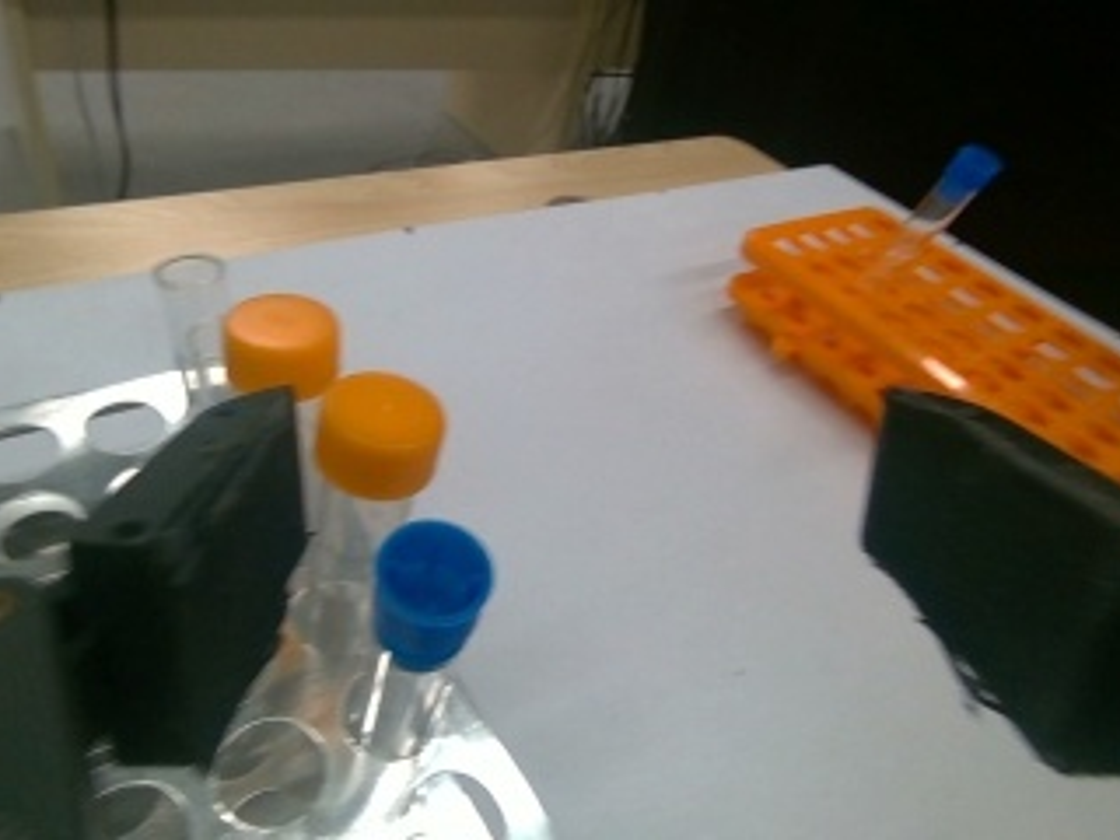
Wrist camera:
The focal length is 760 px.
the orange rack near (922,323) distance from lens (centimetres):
35.4
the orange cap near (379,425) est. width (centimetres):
2.0
